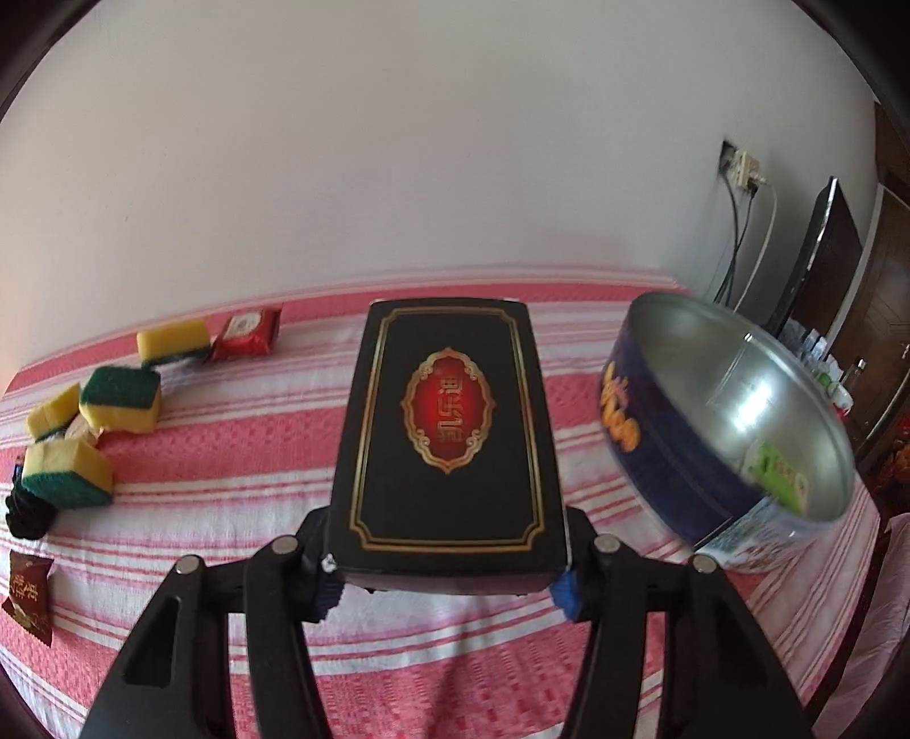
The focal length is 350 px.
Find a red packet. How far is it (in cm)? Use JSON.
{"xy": [246, 340], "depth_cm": 25.0}
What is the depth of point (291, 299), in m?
0.340
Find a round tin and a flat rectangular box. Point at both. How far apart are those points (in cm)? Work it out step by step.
Round tin: at (734, 421), depth ≈ 24.5 cm
Flat rectangular box: at (450, 438), depth ≈ 8.2 cm
Offset in the image plane ≈ 27.2 cm
Depth offset = 24.5 − 8.2 = 16.3 cm
Distance = √(offset in the image plane² + depth offset²) = √(27.2² + 16.3²) = 31.7 cm
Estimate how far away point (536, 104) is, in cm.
29.3
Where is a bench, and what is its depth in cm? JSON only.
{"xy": [455, 671], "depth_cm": 11.8}
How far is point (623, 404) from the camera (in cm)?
20.4
